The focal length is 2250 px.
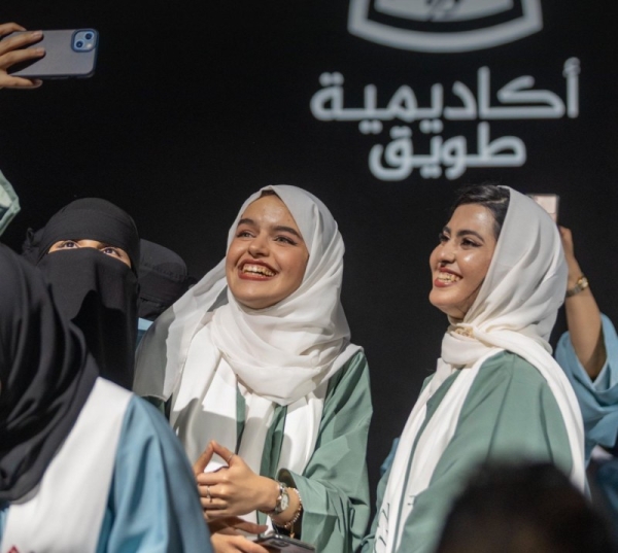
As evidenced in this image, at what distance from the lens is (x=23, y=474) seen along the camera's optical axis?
10.9ft

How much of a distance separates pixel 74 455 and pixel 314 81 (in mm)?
3767

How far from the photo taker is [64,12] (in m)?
7.23

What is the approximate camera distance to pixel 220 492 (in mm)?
4641

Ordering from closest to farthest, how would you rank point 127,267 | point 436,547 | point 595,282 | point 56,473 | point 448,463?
point 436,547 < point 56,473 < point 448,463 < point 127,267 < point 595,282

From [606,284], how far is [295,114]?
1.11 meters

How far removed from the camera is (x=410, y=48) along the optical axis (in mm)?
6980

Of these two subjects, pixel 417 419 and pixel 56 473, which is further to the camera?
pixel 417 419

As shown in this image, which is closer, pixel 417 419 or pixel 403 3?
pixel 417 419

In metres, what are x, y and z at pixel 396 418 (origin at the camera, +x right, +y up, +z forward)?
(0.27, -0.44, 6.99)

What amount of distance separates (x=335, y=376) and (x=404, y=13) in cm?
182

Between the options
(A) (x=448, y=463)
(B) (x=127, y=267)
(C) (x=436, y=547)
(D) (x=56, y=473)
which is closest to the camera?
(C) (x=436, y=547)

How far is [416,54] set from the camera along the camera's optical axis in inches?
274

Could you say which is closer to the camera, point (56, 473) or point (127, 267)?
point (56, 473)

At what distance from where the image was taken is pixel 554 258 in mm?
5172

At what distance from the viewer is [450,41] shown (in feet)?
22.9

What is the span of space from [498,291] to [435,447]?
435 millimetres

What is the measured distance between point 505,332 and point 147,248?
1965mm

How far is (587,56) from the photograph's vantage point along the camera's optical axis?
22.4ft

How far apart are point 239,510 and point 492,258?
878mm

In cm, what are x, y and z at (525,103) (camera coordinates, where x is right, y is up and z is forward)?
(66, 53, 687)

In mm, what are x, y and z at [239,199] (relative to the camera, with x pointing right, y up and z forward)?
(-218, 242, 7059)

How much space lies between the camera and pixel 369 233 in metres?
6.95
